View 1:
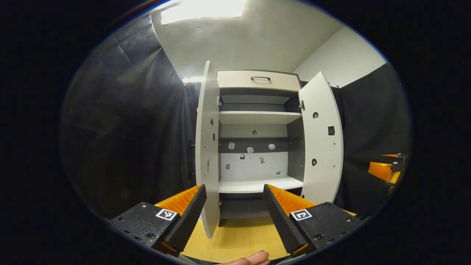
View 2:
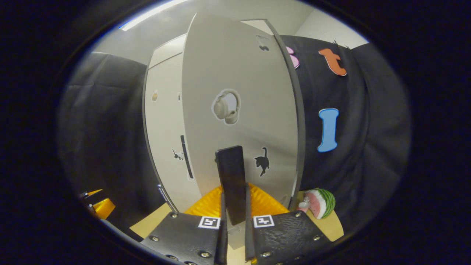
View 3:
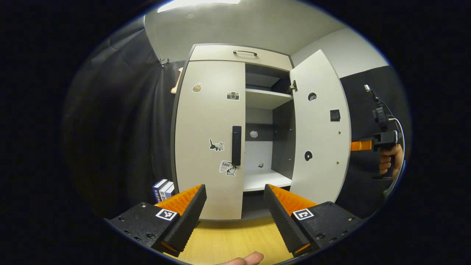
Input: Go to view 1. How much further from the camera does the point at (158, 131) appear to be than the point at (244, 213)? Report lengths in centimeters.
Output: It's 14.8 centimetres farther away.
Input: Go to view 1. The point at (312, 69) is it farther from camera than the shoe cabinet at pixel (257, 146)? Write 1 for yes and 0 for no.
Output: 1
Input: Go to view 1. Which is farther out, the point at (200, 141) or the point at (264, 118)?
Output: The point at (264, 118).
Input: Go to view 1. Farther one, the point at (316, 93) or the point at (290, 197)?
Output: The point at (316, 93).
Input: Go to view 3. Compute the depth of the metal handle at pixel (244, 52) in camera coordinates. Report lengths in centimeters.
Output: Approximately 43.8 centimetres.
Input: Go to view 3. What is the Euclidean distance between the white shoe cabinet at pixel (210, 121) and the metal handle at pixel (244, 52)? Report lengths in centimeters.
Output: Around 42.3 centimetres.
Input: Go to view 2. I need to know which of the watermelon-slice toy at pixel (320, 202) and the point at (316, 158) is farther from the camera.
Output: The farther one is the point at (316, 158).
